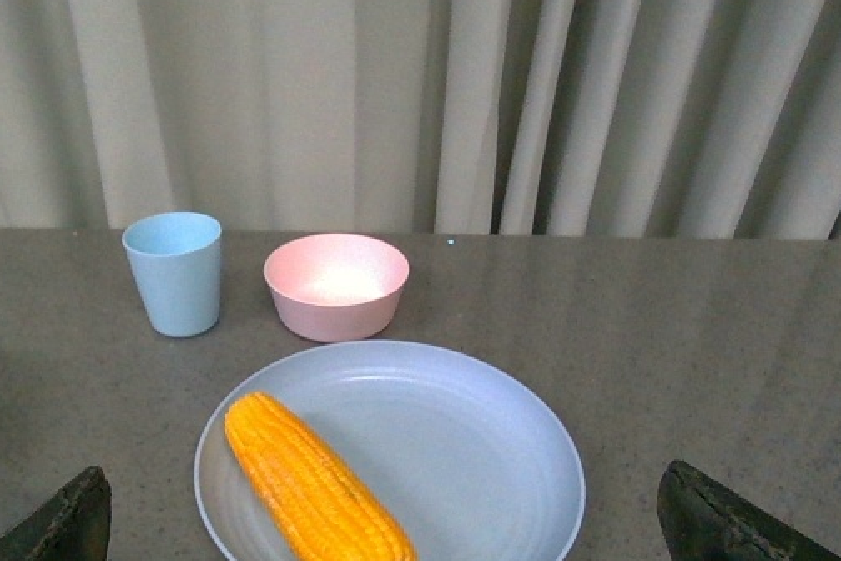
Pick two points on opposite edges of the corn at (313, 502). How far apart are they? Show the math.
Real size: about 4.8 cm
Edge pixels: (278, 527), (354, 475)
Size in pixels = sqrt((354 - 278)^2 + (527 - 475)^2) = 92 px
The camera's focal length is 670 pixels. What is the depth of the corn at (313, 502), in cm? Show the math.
Distance from the camera = focal length * real size / size in pixels = 670 * 4.8 / 92 = 35.0 cm
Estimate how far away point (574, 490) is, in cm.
37.0
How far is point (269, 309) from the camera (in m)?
0.58
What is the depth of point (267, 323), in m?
0.56
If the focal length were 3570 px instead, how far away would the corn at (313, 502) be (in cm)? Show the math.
Distance from the camera = focal length * real size / size in pixels = 3570 * 4.8 / 92 = 186.3 cm
